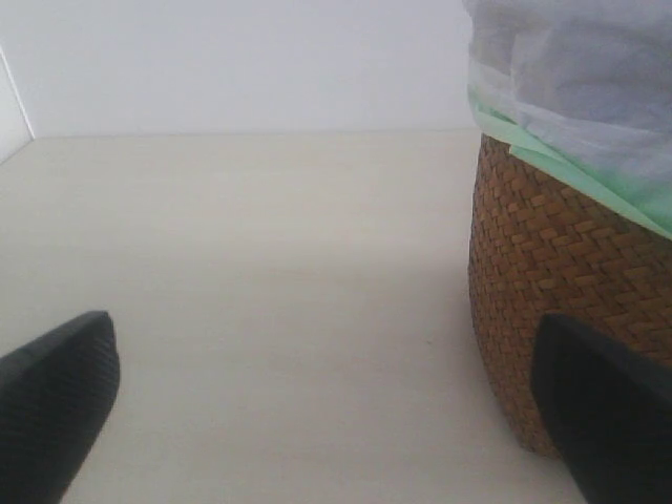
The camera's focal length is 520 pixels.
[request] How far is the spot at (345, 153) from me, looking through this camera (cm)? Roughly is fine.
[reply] 63 centimeters
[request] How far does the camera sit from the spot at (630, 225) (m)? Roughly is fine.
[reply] 0.19 meters
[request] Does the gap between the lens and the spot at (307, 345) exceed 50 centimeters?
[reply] no
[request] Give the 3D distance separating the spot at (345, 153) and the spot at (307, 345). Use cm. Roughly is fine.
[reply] 31 centimeters
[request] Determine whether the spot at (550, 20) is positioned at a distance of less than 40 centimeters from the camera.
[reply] yes
